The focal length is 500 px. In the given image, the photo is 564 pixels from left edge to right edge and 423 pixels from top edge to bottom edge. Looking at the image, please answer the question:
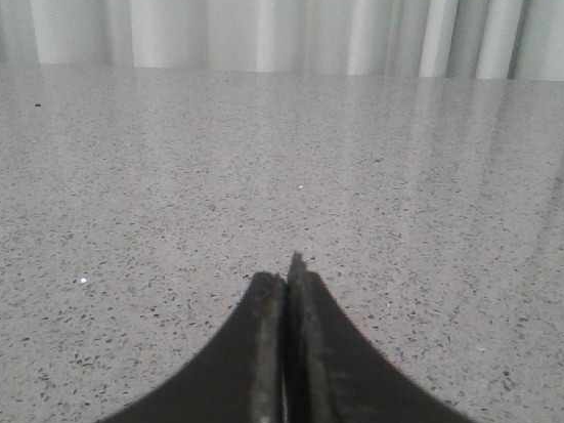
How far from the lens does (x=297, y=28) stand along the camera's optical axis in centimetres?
71.0

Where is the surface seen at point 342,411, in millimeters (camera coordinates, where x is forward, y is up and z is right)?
(66, -26, 8)

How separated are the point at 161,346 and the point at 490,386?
0.14 m

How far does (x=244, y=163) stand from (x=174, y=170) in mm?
55

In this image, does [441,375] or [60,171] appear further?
[60,171]

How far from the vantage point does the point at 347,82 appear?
68.2cm

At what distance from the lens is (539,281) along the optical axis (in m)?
0.27

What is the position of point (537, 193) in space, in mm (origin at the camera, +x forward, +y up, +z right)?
(367, 14, 187)

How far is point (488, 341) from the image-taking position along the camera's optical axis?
224 millimetres

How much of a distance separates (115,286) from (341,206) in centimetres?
15.5

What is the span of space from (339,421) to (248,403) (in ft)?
0.04

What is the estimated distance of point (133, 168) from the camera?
38.9cm

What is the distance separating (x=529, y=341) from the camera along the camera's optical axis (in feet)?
0.74

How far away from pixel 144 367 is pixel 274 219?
137mm

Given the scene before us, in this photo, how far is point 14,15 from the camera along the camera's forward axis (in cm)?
71.3

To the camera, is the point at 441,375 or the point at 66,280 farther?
the point at 66,280

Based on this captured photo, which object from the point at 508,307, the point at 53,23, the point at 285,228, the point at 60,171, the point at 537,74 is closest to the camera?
the point at 508,307

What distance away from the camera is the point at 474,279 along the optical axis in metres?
0.27

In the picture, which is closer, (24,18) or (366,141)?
(366,141)

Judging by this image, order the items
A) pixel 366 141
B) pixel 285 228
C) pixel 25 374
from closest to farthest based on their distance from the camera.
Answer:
pixel 25 374 → pixel 285 228 → pixel 366 141

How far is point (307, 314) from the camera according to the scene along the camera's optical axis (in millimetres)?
96

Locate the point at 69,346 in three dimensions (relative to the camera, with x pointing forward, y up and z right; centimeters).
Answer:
(21.6, -5.6, -8.9)

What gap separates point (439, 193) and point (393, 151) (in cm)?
8.8
